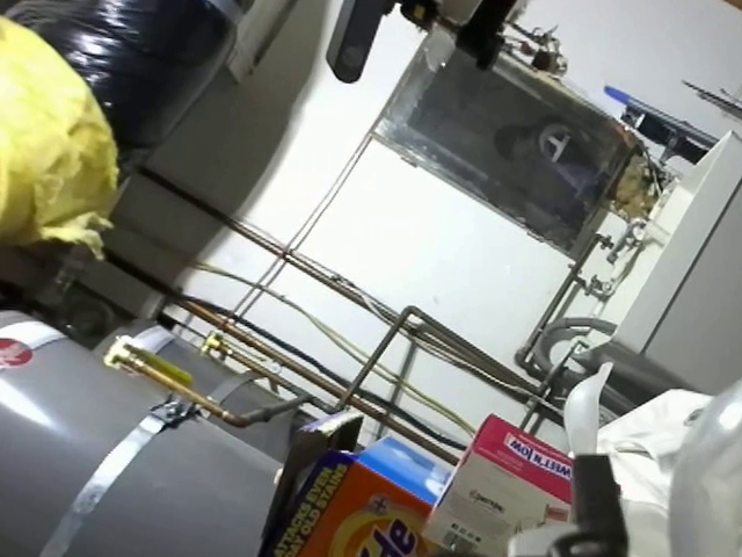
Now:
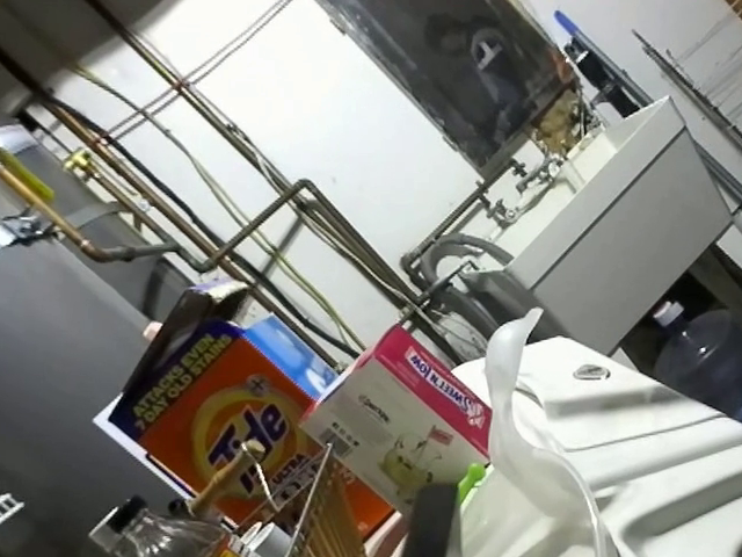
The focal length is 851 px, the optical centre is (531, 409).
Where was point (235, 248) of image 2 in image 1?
[361, 385]
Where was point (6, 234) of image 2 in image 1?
[156, 423]
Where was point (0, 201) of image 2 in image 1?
[150, 395]
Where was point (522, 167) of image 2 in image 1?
[608, 240]
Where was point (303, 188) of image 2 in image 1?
[410, 315]
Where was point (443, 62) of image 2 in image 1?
[515, 165]
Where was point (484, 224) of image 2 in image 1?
[584, 303]
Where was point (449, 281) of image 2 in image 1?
[564, 365]
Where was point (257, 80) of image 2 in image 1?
[350, 230]
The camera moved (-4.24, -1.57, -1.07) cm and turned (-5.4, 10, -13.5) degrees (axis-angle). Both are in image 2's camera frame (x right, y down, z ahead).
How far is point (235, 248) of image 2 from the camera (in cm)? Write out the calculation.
Same point in image 1: (361, 385)
Lens distortion: small
Corrected for the turn = (361, 385) rotated by (5.4, -10, 13.5) degrees = (219, 242)
Parallax in x = 219 - 235 = -16 px
Pixels from centre = 219 - 531 = -312 px
Depth = (focal length * move right - pixels from centre * move ahead) / parallax = (851 * (-4.24) - (-312) * (-1.07)) / (-16) = (-3608.24 - 333.84) / (-16) = -3942.08 / (-16) = 246.4 cm
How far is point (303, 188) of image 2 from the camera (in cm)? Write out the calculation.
Same point in image 1: (410, 315)
Lens distortion: small
Corrected for the turn = (410, 315) rotated by (5.4, -10, 13.5) degrees = (288, 183)
Parallax in x = 288 - 303 = -15 px
Pixels from centre = 288 - 531 = -243 px
Depth = (focal length * move right - pixels from centre * move ahead) / parallax = (851 * (-4.24) - (-243) * (-1.07)) / (-15) = (-3608.24 - 260.01) / (-15) = -3868.25 / (-15) = 257.9 cm
